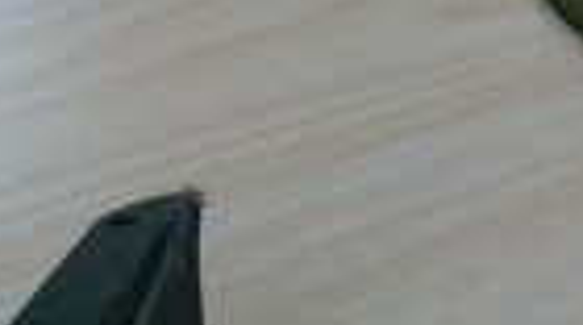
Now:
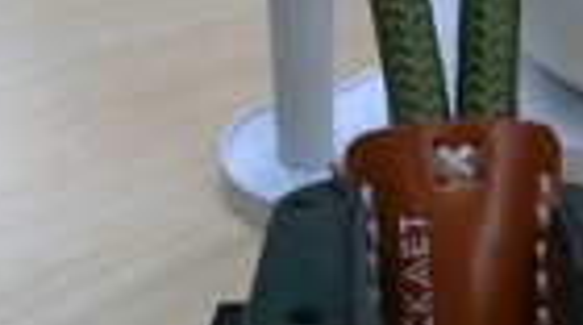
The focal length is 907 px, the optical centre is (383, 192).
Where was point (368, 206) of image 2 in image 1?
moved
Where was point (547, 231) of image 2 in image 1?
on the gripper
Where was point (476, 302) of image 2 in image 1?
moved
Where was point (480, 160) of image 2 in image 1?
moved
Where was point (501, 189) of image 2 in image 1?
moved
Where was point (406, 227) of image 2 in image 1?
moved
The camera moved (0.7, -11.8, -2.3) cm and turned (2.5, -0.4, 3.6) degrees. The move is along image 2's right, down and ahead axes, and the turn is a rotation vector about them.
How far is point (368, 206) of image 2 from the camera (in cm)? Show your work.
In image 1: it moved, so can't triangulate
Depth by eye ≈ 9.9 cm
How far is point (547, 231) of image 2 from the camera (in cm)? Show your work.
In image 1: it moves with the camera, so can't triangulate
Depth by eye ≈ 9.8 cm
